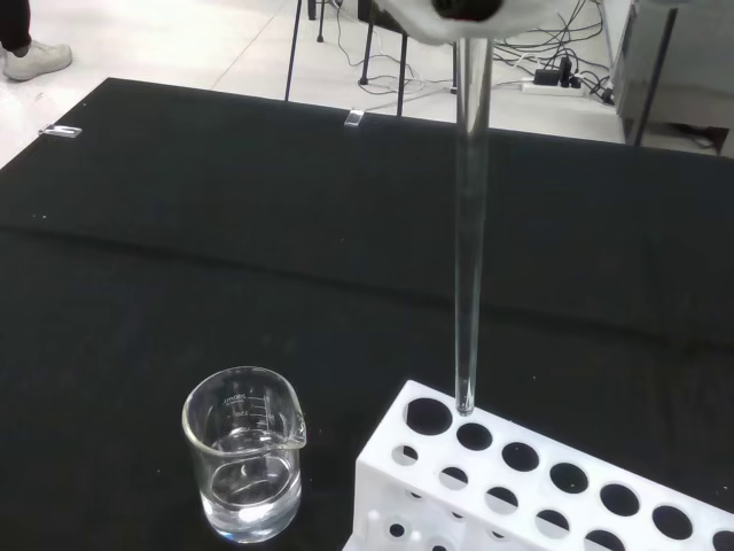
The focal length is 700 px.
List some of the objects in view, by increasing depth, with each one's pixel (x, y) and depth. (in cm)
1. white test tube rack: [430, 476], 40.1 cm
2. glass beaker: [244, 429], 47.1 cm
3. white shoe: [40, 59], 255.9 cm
4. white power strip: [532, 88], 271.8 cm
5. black power adapter: [543, 77], 275.4 cm
6. black power adapter: [565, 66], 277.7 cm

